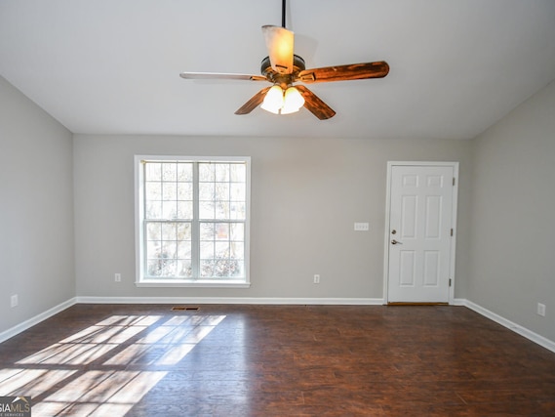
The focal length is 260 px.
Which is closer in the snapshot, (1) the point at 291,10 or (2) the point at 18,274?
(1) the point at 291,10

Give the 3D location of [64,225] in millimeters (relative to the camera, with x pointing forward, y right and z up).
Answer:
(3548, -2900, -227)

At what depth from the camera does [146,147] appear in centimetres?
370

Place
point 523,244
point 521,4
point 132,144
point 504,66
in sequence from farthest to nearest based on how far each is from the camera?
point 132,144, point 523,244, point 504,66, point 521,4

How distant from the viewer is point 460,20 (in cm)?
210

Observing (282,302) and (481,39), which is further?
(282,302)

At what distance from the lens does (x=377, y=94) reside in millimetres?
2860

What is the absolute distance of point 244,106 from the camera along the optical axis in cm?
216

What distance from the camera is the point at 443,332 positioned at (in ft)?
9.87

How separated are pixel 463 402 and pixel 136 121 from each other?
4.42m

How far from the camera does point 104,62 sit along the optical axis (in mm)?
2506

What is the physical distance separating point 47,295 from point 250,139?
3301 mm

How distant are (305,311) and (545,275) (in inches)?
107

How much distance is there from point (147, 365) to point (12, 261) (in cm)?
197

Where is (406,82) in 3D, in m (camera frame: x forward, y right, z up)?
(2.68, 1.35, 1.32)

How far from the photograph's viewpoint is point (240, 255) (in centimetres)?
388

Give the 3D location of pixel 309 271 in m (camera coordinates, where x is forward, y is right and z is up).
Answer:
(3.77, 0.47, -0.92)

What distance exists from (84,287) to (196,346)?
224 centimetres

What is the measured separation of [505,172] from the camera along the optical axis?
3220mm

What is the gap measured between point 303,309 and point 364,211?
1.65 metres

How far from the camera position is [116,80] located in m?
2.72

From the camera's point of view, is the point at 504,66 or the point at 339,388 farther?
the point at 504,66

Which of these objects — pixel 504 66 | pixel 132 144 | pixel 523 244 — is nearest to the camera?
pixel 504 66
